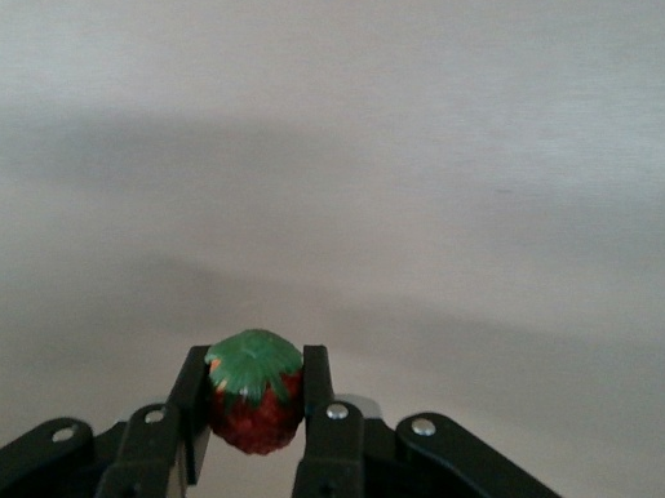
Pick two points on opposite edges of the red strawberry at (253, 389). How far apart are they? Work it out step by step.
True size ≈ 3.4 cm
Endpoints: (252, 329), (256, 453)
Apparent size = √((256 − 252)² + (453 − 329)²) = 124 px
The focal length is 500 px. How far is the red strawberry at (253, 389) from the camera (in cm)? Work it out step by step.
Distance = focal length × true size ÷ apparent size = 500 × 3.4 ÷ 124 = 13.7 cm
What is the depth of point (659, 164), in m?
0.21
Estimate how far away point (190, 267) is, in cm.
23.6
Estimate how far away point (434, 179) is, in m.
0.22
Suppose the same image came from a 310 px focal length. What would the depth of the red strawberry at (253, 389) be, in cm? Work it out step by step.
Distance = focal length × true size ÷ apparent size = 310 × 3.4 ÷ 124 = 8.5 cm
